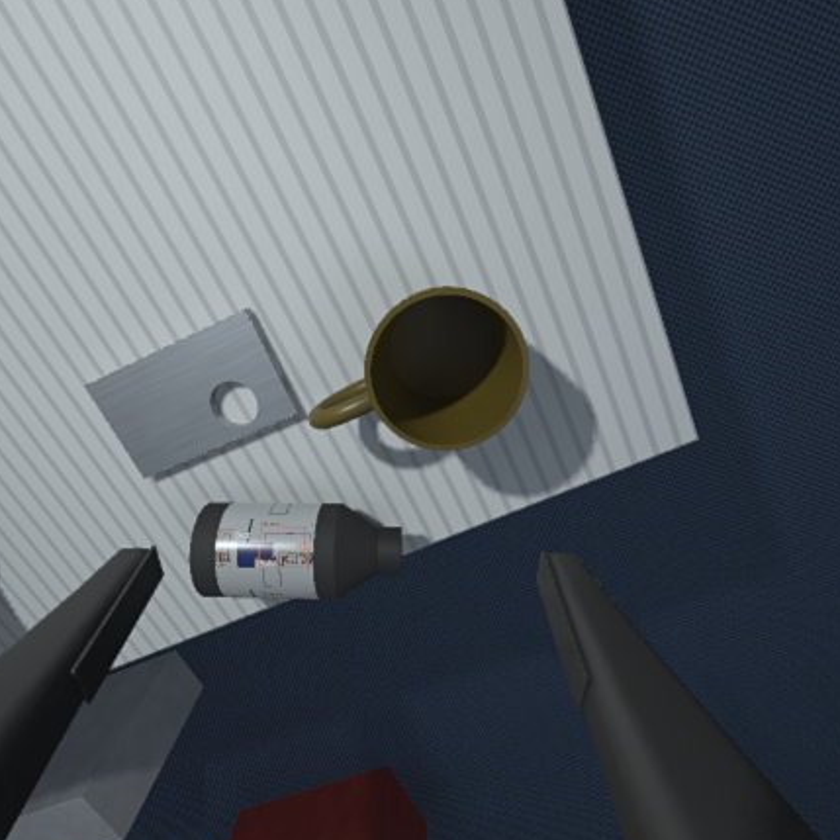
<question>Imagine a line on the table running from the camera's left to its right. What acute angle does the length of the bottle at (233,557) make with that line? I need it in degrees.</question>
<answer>0</answer>
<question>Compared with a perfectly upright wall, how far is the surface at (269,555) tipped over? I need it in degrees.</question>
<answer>64</answer>
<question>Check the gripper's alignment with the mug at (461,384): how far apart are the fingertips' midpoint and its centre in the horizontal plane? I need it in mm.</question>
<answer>26</answer>
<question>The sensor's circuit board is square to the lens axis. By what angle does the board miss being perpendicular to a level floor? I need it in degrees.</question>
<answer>73</answer>
